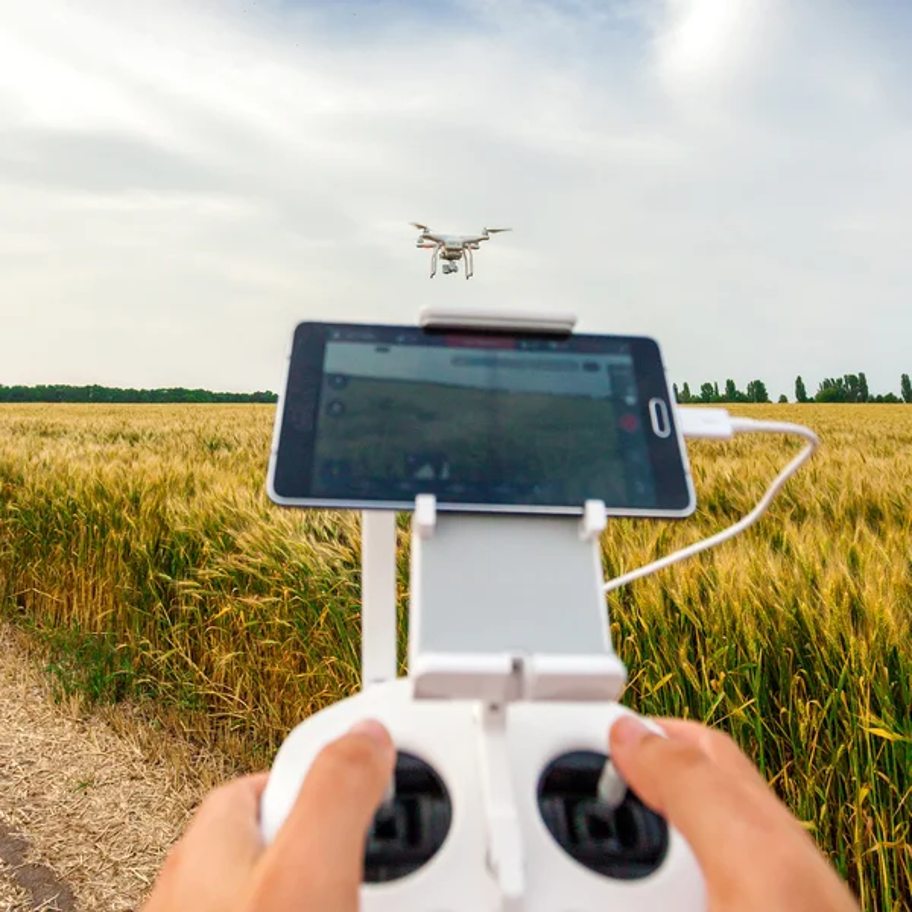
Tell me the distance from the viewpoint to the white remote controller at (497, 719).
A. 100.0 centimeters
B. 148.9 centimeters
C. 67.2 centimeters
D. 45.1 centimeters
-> D.
